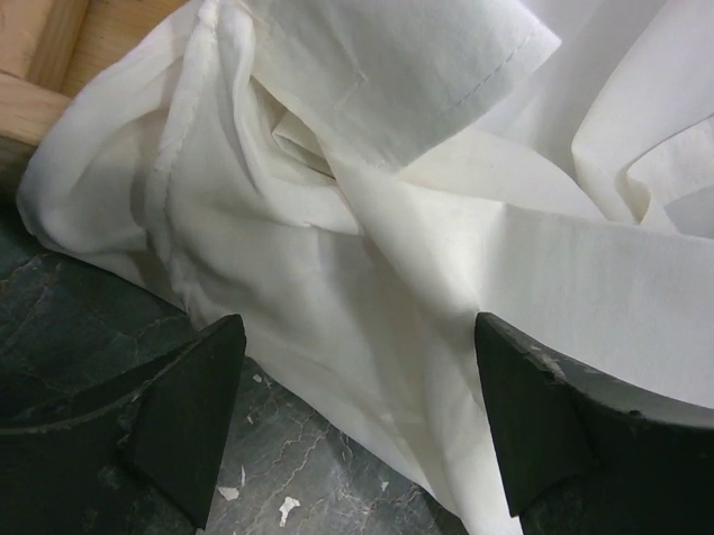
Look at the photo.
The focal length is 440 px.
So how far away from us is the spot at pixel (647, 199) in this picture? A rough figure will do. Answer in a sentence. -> The camera's distance to the spot at pixel (647, 199) comes out to 184 millimeters.
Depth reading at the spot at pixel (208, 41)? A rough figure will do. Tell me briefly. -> The depth of the spot at pixel (208, 41) is 110 millimeters.
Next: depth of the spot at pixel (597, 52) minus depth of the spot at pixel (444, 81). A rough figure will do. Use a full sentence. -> Subtracting the depth of the spot at pixel (444, 81) from that of the spot at pixel (597, 52) gives 79 millimeters.
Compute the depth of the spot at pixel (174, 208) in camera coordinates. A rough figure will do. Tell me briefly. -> The spot at pixel (174, 208) sits 125 millimeters from the camera.
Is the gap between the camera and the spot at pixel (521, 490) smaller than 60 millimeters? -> nope
